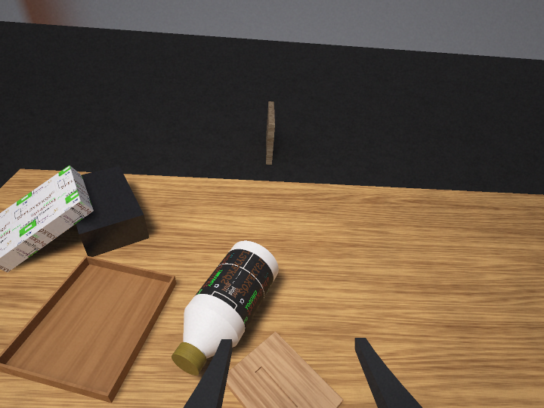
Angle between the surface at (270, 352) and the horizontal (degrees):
0
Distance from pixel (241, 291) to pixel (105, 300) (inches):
7
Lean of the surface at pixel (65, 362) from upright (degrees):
90
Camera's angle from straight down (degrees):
51
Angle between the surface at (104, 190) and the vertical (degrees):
90
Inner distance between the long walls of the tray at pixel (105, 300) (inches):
4
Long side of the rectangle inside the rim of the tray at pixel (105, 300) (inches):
5
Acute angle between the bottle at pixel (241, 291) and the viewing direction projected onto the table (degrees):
22
